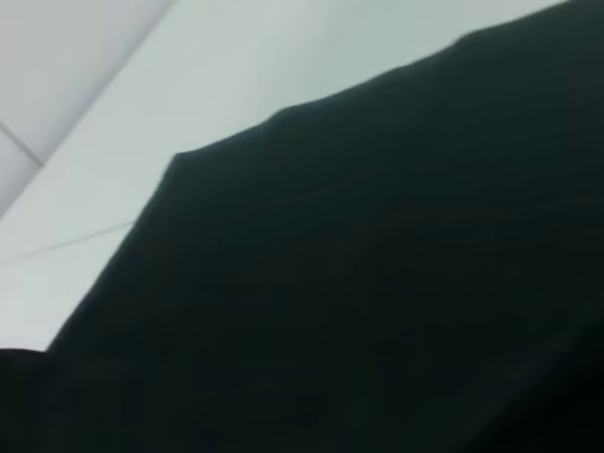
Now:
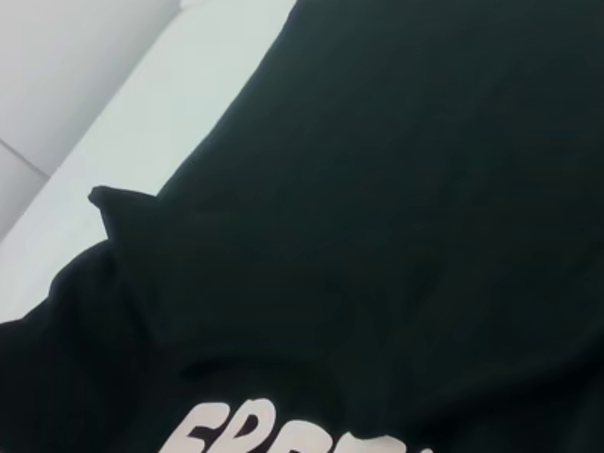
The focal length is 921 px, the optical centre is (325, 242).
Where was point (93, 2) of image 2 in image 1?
out of view
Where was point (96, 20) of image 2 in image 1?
out of view
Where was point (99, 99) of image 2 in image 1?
out of view
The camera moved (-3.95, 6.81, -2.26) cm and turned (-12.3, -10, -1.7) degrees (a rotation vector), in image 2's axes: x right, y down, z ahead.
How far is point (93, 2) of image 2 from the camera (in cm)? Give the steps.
Match in image 1: out of view, so can't triangulate
Depth by eye: about 99.3 cm
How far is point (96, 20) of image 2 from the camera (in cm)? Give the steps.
Match in image 1: out of view, so can't triangulate
Depth by eye: about 99.8 cm
